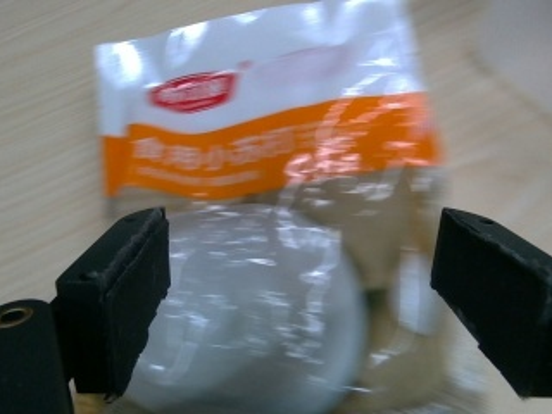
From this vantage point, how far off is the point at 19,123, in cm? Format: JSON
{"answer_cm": 21.9}
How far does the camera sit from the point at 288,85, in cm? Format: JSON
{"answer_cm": 17.9}
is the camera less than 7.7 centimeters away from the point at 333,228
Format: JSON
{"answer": false}
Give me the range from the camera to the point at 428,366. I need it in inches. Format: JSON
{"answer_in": 5.1}
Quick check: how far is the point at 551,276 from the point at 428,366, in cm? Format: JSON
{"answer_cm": 7.6}
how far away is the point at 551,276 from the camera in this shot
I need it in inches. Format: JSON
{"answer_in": 2.6}
